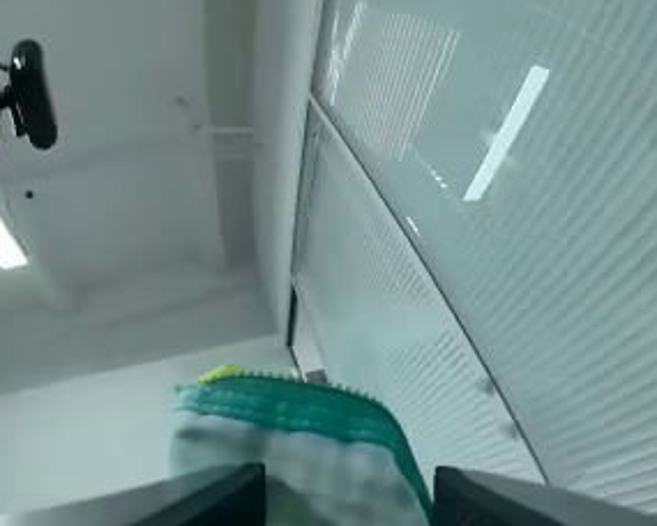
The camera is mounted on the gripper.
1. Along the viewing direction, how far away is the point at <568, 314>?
0.454 m
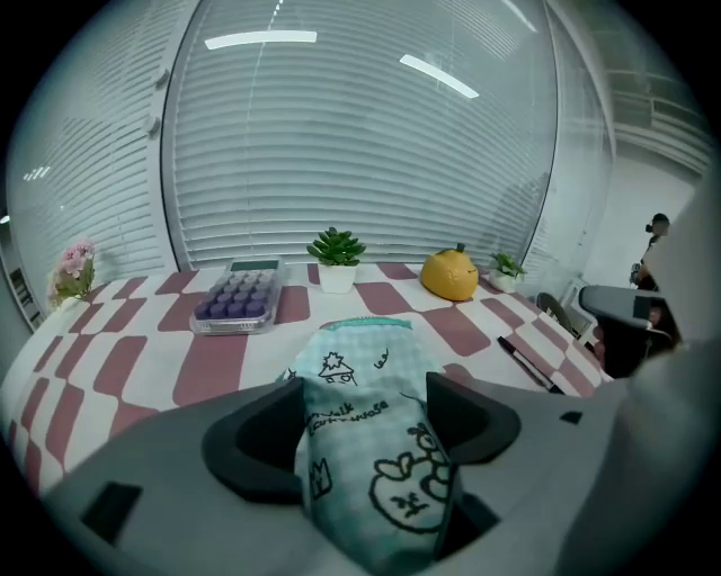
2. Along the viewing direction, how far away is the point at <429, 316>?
0.224 m
